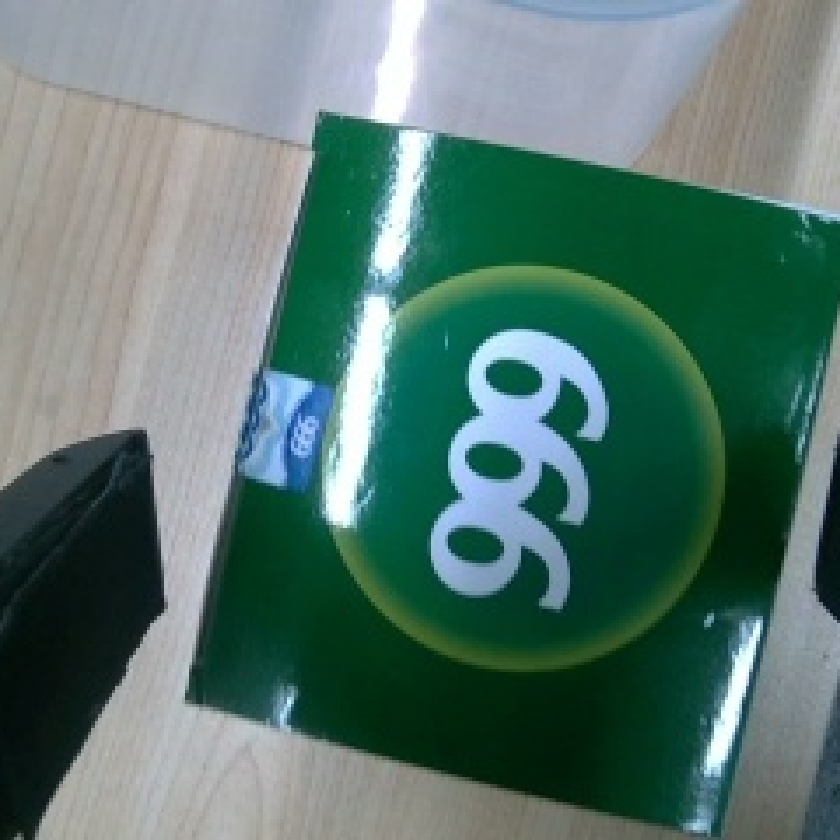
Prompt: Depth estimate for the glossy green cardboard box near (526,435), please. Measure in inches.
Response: 4 in.

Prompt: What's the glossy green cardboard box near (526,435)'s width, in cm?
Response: 8 cm.

